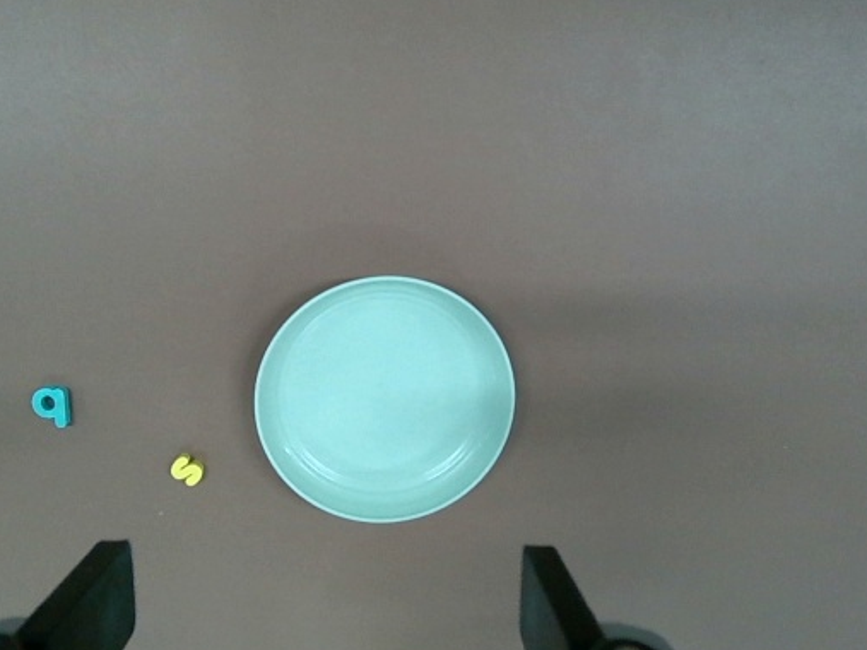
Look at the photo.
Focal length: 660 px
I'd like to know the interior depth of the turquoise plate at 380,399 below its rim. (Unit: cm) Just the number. 2.1
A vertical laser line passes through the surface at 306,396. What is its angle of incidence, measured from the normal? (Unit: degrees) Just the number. 4
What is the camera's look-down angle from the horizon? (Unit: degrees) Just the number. 74
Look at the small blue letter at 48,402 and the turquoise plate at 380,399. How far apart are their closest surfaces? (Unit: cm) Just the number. 14.4
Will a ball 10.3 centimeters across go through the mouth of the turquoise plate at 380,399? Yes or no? yes
